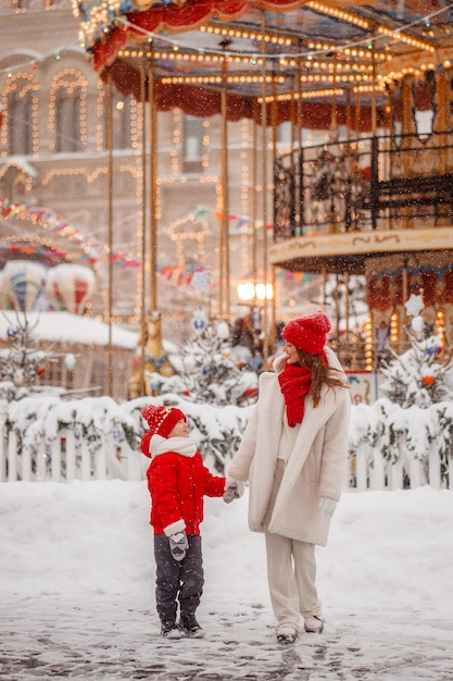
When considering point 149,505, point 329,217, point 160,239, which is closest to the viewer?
point 149,505

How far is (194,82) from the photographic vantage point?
774 inches

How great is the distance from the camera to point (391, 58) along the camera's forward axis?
18000 millimetres

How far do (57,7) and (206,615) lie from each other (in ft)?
135

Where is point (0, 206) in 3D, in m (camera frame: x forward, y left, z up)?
(40.31, 7.15, 4.24)

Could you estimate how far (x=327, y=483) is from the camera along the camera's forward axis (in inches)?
261

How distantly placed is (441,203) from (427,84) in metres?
2.03

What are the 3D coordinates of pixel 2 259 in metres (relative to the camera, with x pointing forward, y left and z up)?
(39.69, 6.97, 2.52)

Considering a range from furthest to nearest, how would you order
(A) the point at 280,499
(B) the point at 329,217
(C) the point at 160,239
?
(C) the point at 160,239, (B) the point at 329,217, (A) the point at 280,499

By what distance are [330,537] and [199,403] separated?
4.00 meters

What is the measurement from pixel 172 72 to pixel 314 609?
13625mm

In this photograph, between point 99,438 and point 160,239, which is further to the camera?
point 160,239

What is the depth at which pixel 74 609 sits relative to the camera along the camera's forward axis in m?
7.77

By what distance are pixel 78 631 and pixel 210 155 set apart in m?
38.5

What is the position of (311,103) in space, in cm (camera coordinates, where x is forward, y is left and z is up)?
(2147, -143, 398)

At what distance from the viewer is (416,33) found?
17.0 meters

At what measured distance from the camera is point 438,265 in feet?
57.1

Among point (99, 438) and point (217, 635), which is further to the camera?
point (99, 438)

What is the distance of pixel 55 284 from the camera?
3528cm

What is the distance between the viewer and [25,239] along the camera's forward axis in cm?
4203

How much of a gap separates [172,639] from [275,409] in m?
1.35

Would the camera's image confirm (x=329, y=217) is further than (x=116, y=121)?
No

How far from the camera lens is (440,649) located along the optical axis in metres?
6.48
